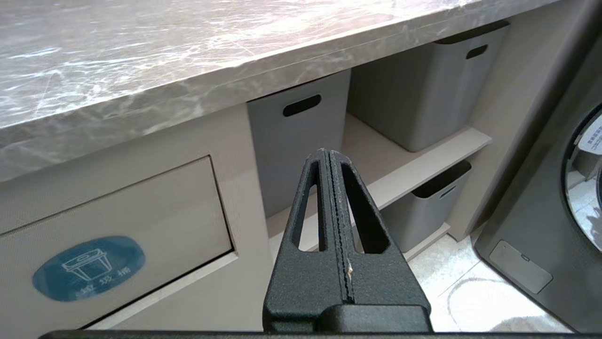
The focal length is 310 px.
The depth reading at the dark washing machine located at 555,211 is 80.2 cm.
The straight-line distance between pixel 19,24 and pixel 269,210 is 46.9 cm.
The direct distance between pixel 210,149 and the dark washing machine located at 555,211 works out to 91.4 cm.
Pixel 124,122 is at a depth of 24.1 cm.
